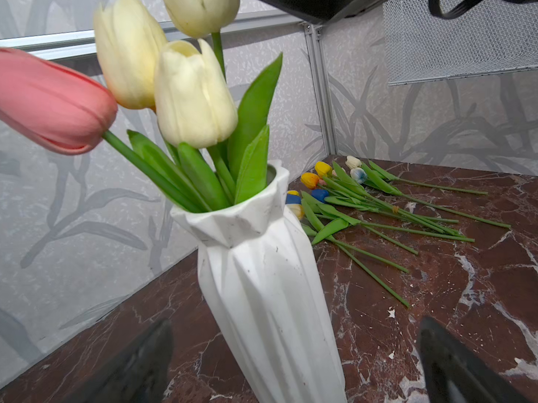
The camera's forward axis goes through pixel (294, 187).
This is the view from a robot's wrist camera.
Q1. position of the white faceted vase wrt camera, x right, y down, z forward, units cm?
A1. [-2.1, 4.4, 14.0]

